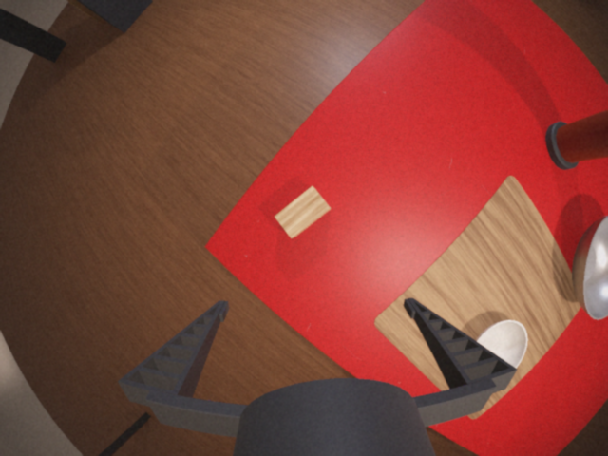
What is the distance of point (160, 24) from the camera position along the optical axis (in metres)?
1.183

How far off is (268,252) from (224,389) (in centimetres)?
121.7

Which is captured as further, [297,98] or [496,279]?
[297,98]

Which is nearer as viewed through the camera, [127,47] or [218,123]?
[218,123]

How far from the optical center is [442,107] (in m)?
0.351

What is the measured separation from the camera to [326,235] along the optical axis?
388mm

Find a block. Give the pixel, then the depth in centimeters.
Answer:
(302, 212), 35.7 centimeters

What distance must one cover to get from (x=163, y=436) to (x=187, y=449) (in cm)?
20.5

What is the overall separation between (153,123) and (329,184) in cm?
128.0

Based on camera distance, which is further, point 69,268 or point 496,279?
point 69,268

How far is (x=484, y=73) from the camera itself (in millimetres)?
333

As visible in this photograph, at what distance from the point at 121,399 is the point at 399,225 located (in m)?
2.235

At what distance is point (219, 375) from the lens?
1.200 meters

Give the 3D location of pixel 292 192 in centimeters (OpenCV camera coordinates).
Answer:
(-1.8, -5.3, 39.3)

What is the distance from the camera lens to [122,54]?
1236 mm

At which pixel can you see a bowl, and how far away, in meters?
(505, 340), 0.342 meters

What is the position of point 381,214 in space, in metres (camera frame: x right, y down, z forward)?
(0.113, -0.020, 0.375)

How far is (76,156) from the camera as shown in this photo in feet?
4.322

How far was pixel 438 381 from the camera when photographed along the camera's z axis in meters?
0.367
